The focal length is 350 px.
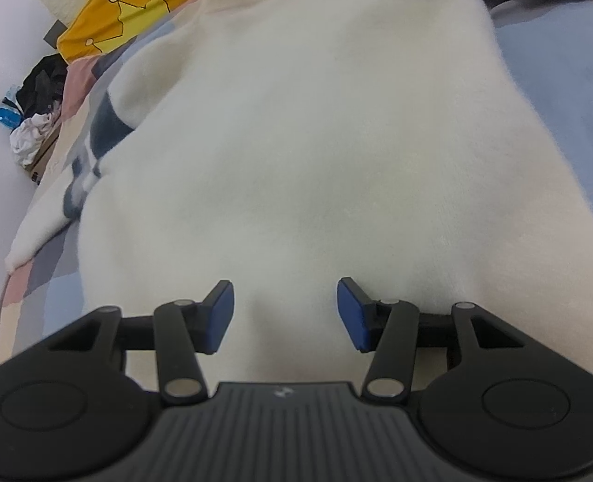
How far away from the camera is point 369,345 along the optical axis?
10.1 cm

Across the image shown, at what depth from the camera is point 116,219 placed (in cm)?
31.1

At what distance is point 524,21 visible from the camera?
19.7 centimetres

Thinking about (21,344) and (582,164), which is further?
(21,344)

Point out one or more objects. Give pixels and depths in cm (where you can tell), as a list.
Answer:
- large cream fuzzy sweater [317, 142]
- patchwork cover [43, 286]: 46.1 cm

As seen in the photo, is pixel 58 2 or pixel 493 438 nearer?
pixel 493 438

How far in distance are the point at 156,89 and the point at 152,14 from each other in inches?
25.32

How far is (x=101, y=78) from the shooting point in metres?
0.80

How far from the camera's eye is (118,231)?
0.983 feet

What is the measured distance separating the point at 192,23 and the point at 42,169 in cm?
118.7

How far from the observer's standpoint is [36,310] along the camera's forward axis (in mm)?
442

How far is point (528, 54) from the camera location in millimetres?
187

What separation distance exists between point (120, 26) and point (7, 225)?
951 mm

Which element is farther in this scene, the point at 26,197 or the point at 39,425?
the point at 26,197

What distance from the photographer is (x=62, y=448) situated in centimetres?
3.8

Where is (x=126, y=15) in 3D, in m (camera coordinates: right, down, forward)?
(-0.550, -0.715, 0.836)

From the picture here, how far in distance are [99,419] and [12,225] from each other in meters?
1.59

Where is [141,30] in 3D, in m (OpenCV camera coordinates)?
(-0.481, -0.640, 0.846)
